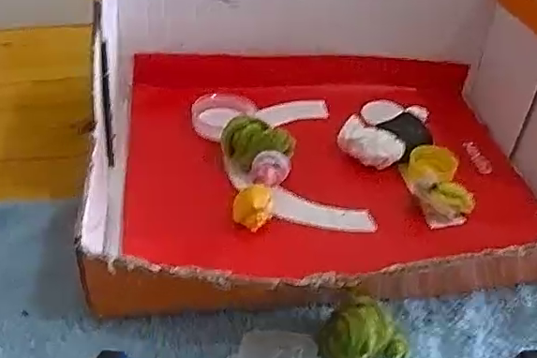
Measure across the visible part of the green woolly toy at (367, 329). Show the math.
Real size: about 3.7 cm
Endpoints: (317, 337), (400, 325)
Size in pixels = sqrt((400 - 317)^2 + (337 - 325)^2) = 84 px
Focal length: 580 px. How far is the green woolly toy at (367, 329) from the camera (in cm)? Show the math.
Distance from the camera = focal length * real size / size in pixels = 580 * 3.7 / 84 = 25.5 cm
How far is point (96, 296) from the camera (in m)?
0.24
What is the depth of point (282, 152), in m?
0.33
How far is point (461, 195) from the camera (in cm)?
32.6
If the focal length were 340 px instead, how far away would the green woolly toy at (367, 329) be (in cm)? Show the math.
Distance from the camera = focal length * real size / size in pixels = 340 * 3.7 / 84 = 15.0 cm
